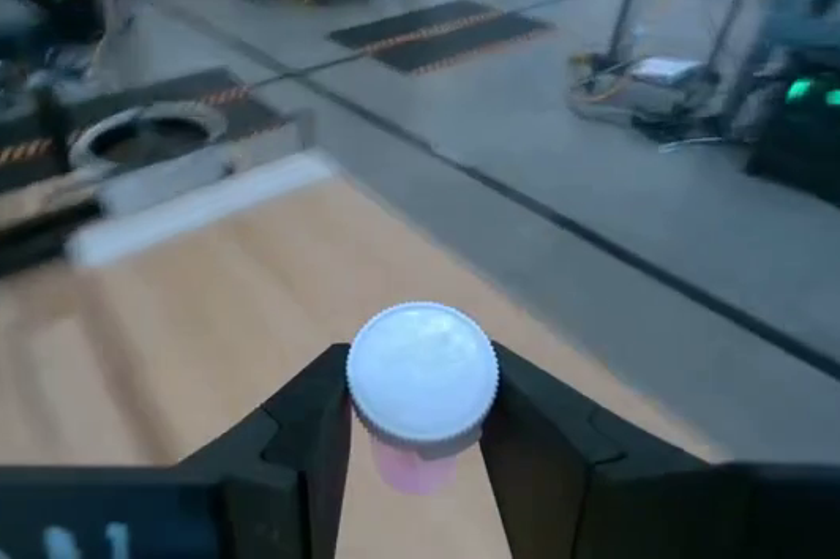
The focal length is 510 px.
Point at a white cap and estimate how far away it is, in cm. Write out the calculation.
Pixel: (423, 367)
Endpoints: (422, 303), (422, 444)
Size in pixels = 444 - 303 = 141 px
Actual size ~ 2.8 cm
Depth = focal length * actual size / size in pixels = 510 * 2.8 / 141 = 10.1 cm
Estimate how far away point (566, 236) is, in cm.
190.8
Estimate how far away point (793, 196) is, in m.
2.079
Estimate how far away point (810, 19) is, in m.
1.922
